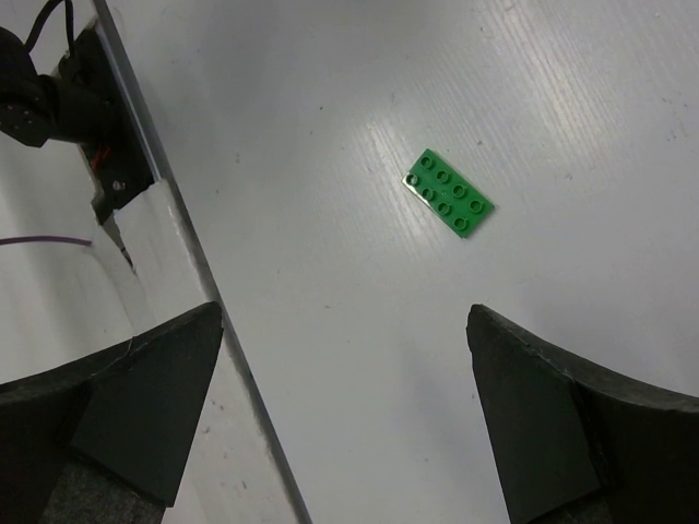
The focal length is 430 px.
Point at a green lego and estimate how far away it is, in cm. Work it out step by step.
Pixel: (433, 180)
Opposite edges: (415, 165), (479, 223)
Apparent size = √((479 − 415)² + (223 − 165)²) = 86 px
True size ≈ 6.3 cm
Distance = focal length × true size / apparent size = 430 × 6.3 / 86 = 31.5 cm
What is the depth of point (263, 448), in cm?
40.9
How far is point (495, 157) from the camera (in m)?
0.298
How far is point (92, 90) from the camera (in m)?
0.476
